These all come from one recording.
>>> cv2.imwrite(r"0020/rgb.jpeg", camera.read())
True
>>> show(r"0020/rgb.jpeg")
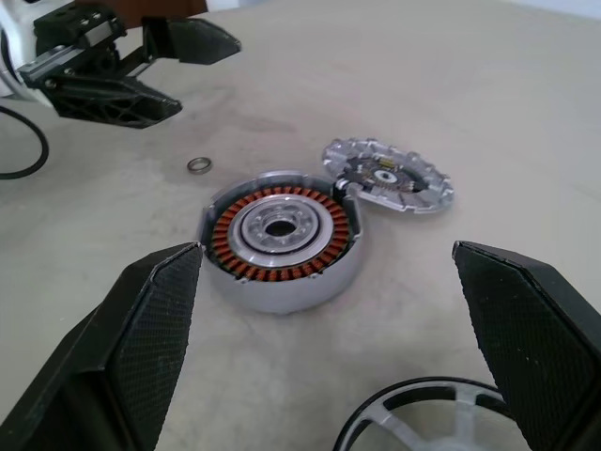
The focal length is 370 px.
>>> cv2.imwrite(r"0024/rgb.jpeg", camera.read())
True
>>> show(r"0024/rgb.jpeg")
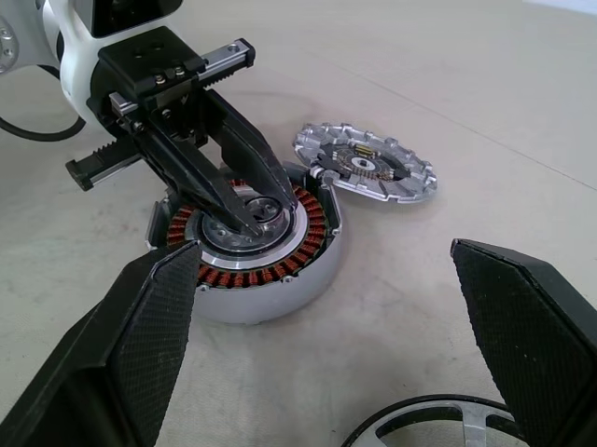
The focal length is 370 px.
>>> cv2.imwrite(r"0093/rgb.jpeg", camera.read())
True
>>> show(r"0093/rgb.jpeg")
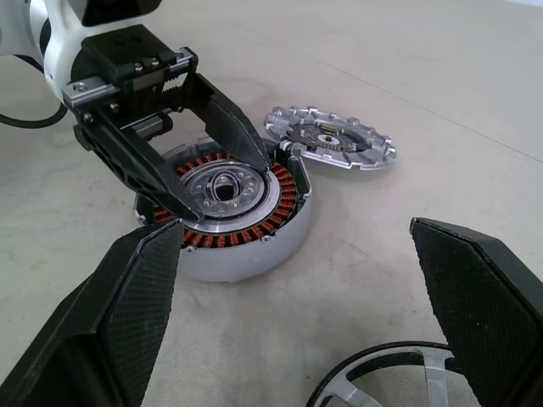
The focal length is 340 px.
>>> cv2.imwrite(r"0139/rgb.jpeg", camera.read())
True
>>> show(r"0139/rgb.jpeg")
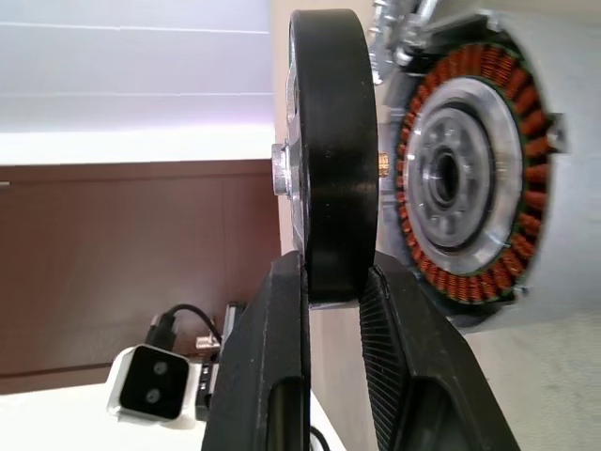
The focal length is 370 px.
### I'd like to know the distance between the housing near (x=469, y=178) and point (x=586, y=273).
~3.7 centimetres.

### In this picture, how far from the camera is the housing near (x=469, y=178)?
~10.8 centimetres.

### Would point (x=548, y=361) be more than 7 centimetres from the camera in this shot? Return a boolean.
True

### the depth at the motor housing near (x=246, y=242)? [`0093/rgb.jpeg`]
~15.5 centimetres.

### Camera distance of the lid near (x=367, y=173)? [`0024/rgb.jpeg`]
~22.2 centimetres.

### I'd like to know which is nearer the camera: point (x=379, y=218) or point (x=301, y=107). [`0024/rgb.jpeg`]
Point (x=379, y=218).

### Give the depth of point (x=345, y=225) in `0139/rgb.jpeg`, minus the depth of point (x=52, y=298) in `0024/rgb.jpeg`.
-9.9 centimetres.

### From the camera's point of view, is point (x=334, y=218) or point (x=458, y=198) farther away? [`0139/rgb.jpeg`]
Point (x=458, y=198).

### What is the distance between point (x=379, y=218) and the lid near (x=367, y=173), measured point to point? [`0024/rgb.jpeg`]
~2.8 centimetres.

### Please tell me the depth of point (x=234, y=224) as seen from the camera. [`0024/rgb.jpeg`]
~16.1 centimetres.

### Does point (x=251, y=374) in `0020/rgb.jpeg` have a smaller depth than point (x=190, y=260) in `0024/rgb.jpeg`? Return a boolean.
False

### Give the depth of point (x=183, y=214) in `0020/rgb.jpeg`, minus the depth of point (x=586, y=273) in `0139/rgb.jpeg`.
16.7 centimetres.

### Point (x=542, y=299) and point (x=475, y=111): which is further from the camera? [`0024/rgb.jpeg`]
Point (x=475, y=111).

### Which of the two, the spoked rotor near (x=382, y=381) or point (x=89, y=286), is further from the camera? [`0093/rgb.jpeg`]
The spoked rotor near (x=382, y=381).

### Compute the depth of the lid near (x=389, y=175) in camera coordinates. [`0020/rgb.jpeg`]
~25.4 centimetres.

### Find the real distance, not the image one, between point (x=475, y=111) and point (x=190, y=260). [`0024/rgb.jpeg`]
~28.8 centimetres.

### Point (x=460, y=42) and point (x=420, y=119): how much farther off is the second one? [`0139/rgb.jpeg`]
~2.3 centimetres.

